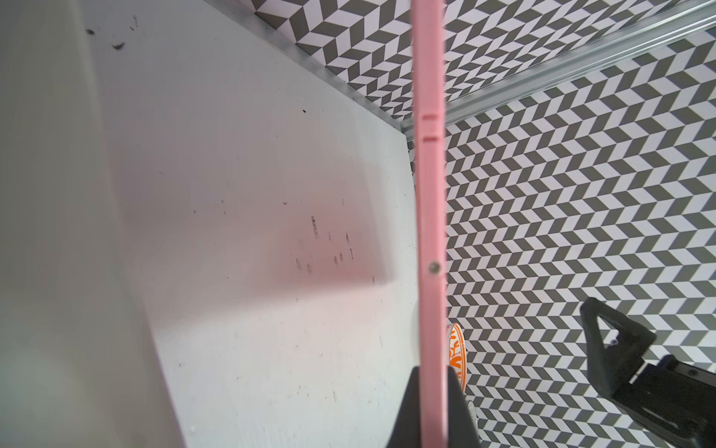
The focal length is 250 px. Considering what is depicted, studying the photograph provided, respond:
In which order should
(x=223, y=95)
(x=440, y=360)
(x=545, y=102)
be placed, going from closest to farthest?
(x=440, y=360) < (x=223, y=95) < (x=545, y=102)

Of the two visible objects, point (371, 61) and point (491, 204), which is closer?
point (371, 61)

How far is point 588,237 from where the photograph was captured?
496mm

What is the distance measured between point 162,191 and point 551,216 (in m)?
0.626

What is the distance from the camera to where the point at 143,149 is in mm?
162

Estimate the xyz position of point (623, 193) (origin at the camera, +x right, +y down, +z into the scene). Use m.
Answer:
(0.469, -0.061, 0.459)

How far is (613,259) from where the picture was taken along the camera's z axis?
0.483m

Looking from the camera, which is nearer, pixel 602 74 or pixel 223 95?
pixel 223 95

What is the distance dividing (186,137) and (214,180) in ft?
0.111

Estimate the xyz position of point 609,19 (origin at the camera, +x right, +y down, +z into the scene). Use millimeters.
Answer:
(360, -294, 373)

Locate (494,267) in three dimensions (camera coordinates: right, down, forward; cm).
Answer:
(29.7, 8.5, 58.9)

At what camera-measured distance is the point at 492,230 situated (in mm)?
577

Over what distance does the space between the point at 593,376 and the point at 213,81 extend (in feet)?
1.408

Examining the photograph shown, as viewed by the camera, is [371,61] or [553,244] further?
[553,244]

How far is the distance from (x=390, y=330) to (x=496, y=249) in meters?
0.318

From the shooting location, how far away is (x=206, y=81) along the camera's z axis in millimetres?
211

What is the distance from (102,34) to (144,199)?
94 mm

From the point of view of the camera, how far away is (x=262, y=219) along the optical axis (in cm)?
23.4

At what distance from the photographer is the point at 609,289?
495 mm

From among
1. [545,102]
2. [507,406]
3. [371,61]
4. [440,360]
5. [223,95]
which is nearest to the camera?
[440,360]

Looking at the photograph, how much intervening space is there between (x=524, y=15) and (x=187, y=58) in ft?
1.365

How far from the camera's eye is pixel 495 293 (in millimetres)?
597

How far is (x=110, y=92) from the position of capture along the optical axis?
0.150m
